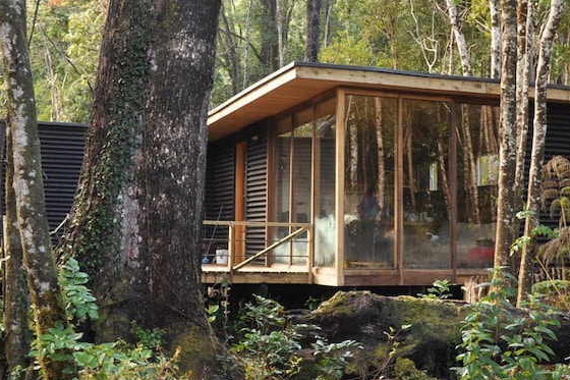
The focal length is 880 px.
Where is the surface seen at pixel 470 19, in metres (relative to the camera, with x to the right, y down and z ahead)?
(4.10, -3.75, 19.10)

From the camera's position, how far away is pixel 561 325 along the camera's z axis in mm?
7854

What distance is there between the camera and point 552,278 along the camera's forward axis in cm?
1007

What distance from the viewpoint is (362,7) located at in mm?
23109

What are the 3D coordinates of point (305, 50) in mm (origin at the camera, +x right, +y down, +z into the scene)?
(659, -4368, 27373)

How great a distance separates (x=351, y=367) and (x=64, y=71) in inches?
838

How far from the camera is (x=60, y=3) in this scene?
2560 centimetres

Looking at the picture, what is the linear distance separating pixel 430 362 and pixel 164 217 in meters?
2.88

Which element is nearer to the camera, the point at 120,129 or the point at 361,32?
the point at 120,129

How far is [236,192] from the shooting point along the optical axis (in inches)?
630

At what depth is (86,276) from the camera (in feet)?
15.3

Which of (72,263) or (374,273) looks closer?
(72,263)

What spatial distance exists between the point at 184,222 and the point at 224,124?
9383 mm

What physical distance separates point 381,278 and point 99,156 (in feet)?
20.1

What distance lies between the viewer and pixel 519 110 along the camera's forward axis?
9.21 m

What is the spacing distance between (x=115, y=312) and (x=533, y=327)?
2553 mm

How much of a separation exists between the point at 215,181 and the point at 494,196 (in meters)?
7.39

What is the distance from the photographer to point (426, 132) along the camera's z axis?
38.1 ft

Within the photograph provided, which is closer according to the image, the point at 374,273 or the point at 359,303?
the point at 359,303

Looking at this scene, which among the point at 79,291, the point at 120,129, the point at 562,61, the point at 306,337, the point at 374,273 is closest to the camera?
the point at 79,291

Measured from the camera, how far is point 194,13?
5884 mm

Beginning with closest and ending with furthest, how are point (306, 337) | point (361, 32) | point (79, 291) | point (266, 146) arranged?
point (79, 291), point (306, 337), point (266, 146), point (361, 32)

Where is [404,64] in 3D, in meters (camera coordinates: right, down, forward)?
(3.09, -3.23, 22.46)
